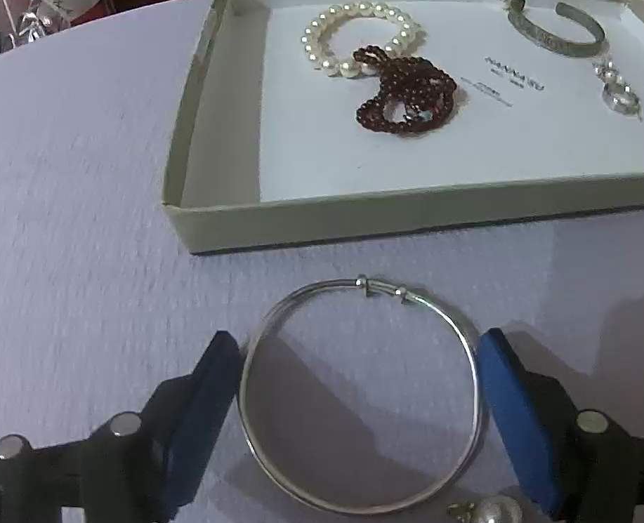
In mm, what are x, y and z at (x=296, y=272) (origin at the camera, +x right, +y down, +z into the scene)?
(-8, 3, 142)

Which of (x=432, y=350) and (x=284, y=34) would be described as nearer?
(x=432, y=350)

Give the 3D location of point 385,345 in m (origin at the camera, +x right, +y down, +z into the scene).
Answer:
(0.019, 0.025, 0.127)

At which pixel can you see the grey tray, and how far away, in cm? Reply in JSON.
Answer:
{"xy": [432, 202], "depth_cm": 12.9}

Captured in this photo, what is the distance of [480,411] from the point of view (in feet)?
0.372

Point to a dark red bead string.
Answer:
[408, 97]

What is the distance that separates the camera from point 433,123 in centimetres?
17.1

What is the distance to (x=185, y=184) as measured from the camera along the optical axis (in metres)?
0.151

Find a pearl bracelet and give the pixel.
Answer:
(355, 37)

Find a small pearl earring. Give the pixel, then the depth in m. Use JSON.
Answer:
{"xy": [492, 518], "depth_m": 0.097}

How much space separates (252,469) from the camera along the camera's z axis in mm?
110

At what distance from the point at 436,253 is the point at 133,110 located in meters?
0.163

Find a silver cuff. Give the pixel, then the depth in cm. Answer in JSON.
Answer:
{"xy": [555, 27], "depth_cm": 22.0}

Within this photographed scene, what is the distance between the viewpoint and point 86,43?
0.245 metres

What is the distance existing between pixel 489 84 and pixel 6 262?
240mm

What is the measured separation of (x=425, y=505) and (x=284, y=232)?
0.092 m

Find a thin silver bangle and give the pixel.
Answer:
(362, 392)

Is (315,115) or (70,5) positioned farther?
(70,5)

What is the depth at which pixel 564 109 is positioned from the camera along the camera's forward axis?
0.177 meters

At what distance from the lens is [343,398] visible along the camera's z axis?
0.393ft

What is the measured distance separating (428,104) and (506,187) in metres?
0.067

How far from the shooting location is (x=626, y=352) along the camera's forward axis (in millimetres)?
116
